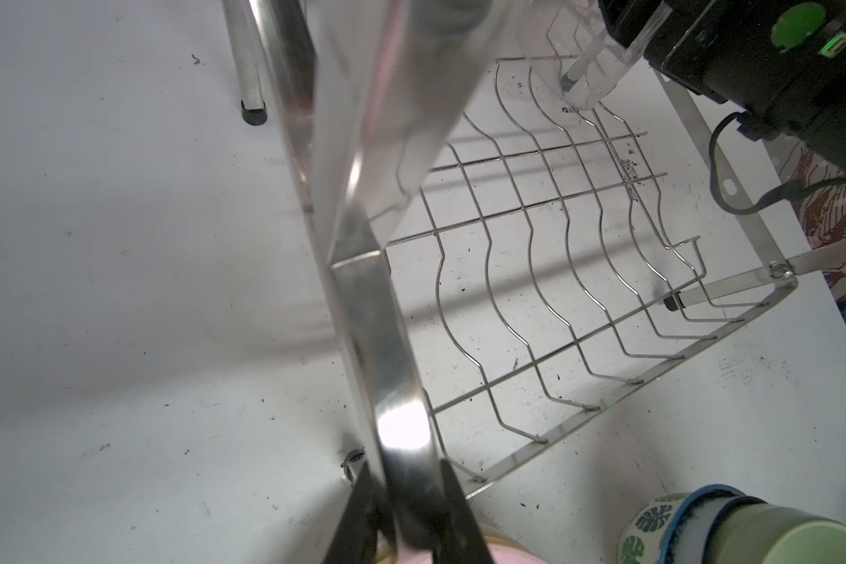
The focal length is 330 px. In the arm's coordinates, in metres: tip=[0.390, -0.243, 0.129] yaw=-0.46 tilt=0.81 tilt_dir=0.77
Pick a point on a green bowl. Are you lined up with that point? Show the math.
Green bowl: at (772, 544)
Where the gripper would land if lowered straight down: (338, 430)
Offset right in the image ≈ 0.199 m
Offset up in the image ≈ -0.048 m
Image right, in the arm's axes = (cos(yaw), sin(yaw)) = (cos(-0.46), sin(-0.46)) = (0.896, -0.444)
Image up, in the arm's axes = (-sin(yaw), cos(yaw)) = (0.444, 0.896)
Move = offset right × image right + offset up × image up = 0.199 × (0.896, -0.444) + (-0.048) × (0.444, 0.896) = (0.157, -0.131) m
Target = tip + move = (0.390, -0.243) + (0.157, -0.131) = (0.547, -0.374) m
Length of the move = √(0.157² + (-0.131)²) = 0.204 m
Lined up (within 0.02 m)? 0.204 ≥ 0.02, so no
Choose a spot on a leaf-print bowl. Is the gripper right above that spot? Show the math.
Leaf-print bowl: at (645, 540)
Where the gripper would land if lowered straight down: (338, 430)
Offset right in the image ≈ 0.188 m
Offset up in the image ≈ -0.063 m
Image right, in the arm's axes = (cos(yaw), sin(yaw)) = (cos(-0.46), sin(-0.46)) = (0.896, -0.444)
Image up, in the arm's axes = (-sin(yaw), cos(yaw)) = (0.444, 0.896)
Move = offset right × image right + offset up × image up = 0.188 × (0.896, -0.444) + (-0.063) × (0.444, 0.896) = (0.140, -0.140) m
Target = tip + move = (0.390, -0.243) + (0.140, -0.140) = (0.530, -0.383) m
Length of the move = √(0.140² + (-0.140)²) = 0.198 m
Lined up (within 0.02 m)? 0.198 ≥ 0.02, so no
